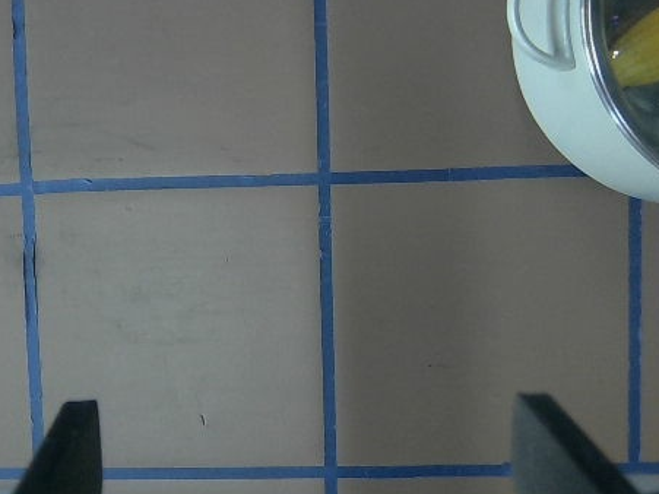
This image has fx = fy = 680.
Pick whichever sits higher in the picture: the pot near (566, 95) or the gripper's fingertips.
The pot near (566, 95).

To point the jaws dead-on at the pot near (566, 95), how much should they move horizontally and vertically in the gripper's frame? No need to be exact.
Right 19 centimetres, up 8 centimetres.

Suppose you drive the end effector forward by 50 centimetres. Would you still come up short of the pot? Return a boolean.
False

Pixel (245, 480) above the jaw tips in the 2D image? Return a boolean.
False.

